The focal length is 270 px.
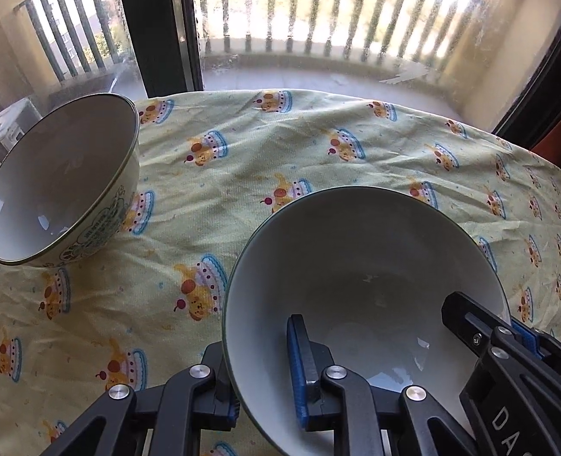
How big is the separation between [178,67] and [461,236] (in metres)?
0.40

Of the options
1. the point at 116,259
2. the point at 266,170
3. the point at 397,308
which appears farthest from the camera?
the point at 266,170

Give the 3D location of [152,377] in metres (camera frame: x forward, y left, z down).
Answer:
(0.123, 0.074, 0.086)

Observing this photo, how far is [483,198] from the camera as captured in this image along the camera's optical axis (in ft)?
0.72

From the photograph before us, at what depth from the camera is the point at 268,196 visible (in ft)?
0.61

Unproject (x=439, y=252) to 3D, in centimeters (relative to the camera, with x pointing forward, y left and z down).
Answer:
(11.8, -8.1, 1.1)

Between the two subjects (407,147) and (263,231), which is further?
(407,147)

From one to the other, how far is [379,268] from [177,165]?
16.2 centimetres

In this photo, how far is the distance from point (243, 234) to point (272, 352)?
92mm

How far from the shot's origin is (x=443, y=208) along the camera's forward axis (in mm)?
203

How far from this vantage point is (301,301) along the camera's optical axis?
0.12 metres

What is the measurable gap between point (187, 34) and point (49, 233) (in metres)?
0.35

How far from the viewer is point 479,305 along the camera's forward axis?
0.10 meters

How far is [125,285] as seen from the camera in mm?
146

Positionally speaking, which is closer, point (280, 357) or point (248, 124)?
point (280, 357)

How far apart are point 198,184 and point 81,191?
0.09 m

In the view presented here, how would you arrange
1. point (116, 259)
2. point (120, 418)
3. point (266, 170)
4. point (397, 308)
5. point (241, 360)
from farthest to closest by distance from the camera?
point (266, 170)
point (116, 259)
point (397, 308)
point (241, 360)
point (120, 418)

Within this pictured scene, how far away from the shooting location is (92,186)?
0.15 metres

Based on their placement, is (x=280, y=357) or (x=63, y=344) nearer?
(x=280, y=357)

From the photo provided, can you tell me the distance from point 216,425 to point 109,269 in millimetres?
135

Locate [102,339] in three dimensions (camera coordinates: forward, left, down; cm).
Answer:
(12.8, 11.2, 6.8)

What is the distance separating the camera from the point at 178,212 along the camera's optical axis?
17.3 centimetres

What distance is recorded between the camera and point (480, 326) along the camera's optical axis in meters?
0.09
